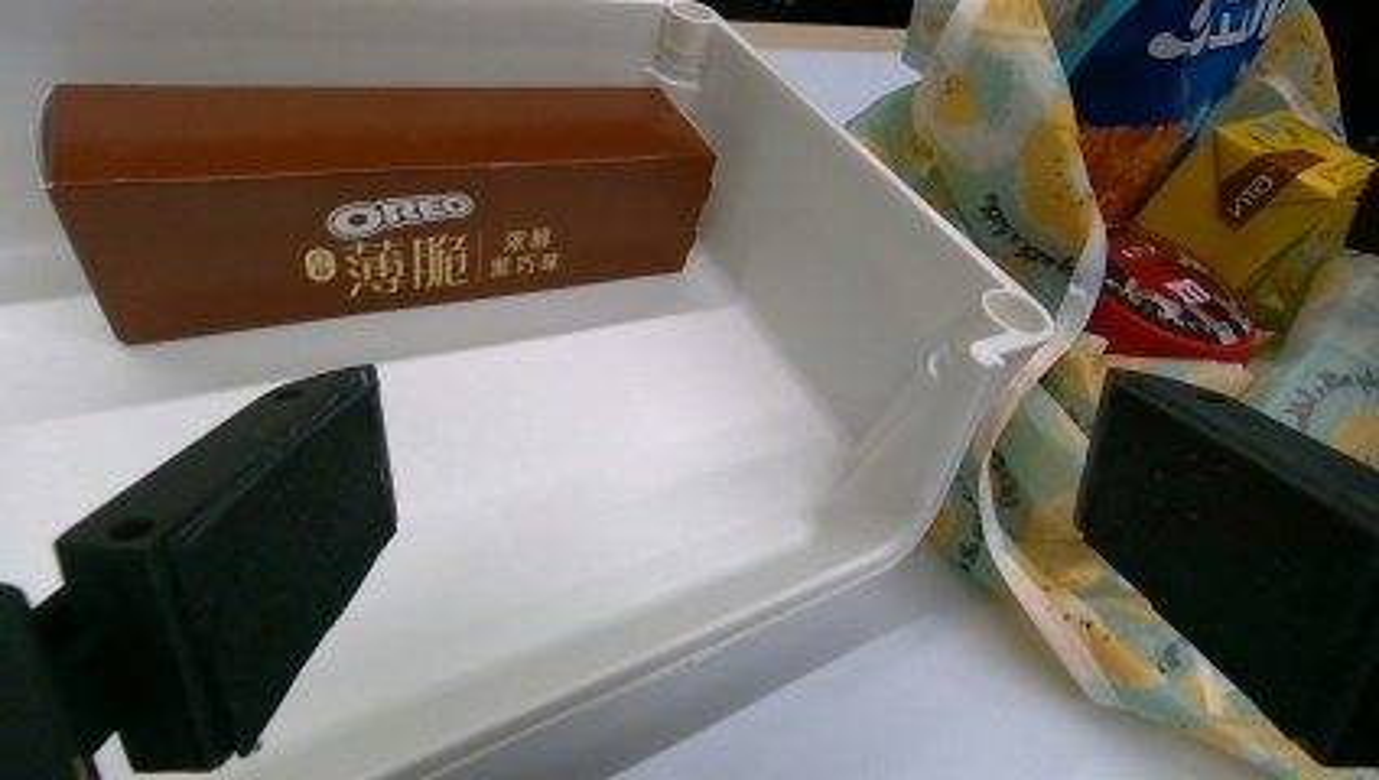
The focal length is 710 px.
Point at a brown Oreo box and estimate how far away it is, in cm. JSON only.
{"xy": [265, 203], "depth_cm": 18.8}
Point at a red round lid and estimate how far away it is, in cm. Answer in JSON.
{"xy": [1169, 313], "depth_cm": 20.5}
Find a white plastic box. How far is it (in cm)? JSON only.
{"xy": [678, 440], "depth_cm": 22.6}
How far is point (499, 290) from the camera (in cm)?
24.7
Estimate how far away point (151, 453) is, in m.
0.18
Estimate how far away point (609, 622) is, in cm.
18.2
